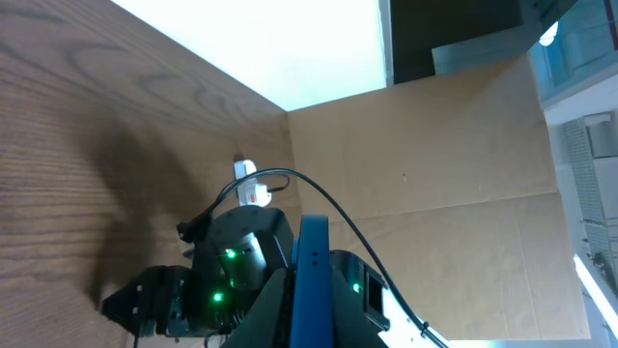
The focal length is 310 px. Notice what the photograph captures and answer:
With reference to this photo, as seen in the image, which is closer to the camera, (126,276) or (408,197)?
(126,276)

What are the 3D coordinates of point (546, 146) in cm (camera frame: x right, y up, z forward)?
(64.9, 7.8, 85.8)

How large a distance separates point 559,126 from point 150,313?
359.0 centimetres

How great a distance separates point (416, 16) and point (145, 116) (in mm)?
597

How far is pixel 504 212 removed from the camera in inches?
34.87

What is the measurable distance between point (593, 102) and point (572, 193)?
1084 mm

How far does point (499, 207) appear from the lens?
35.06 inches

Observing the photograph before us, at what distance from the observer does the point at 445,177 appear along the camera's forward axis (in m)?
0.939

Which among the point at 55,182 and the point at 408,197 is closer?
the point at 55,182

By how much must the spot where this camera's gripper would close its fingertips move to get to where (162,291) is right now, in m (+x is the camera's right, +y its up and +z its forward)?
(-0.144, -0.080, 0.209)

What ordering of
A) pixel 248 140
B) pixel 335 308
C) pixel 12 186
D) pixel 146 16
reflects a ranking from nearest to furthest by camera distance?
pixel 335 308 → pixel 12 186 → pixel 146 16 → pixel 248 140

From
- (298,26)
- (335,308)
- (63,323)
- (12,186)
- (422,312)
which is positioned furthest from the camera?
(422,312)

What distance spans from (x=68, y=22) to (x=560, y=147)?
3.571m

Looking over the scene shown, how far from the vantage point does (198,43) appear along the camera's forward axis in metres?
0.584

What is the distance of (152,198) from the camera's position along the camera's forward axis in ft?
1.479

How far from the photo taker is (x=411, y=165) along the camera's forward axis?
97.3 cm

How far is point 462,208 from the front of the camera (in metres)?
0.922

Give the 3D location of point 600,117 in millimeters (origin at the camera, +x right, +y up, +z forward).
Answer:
(2409, 476, 2588)

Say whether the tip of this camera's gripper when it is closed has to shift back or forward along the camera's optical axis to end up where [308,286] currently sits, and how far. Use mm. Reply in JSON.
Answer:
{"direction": "back", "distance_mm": 20}

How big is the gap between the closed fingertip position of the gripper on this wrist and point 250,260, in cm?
18.8

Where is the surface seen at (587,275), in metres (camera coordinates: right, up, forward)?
(2.341, -0.857, 2.629)

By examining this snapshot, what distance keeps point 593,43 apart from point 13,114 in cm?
359.9

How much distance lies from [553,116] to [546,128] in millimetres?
1947

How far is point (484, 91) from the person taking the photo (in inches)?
35.98

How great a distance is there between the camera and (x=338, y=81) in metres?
0.897

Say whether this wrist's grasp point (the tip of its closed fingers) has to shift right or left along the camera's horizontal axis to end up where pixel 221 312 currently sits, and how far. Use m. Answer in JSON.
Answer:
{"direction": "left", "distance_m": 0.085}

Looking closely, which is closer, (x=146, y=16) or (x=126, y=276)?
(x=126, y=276)
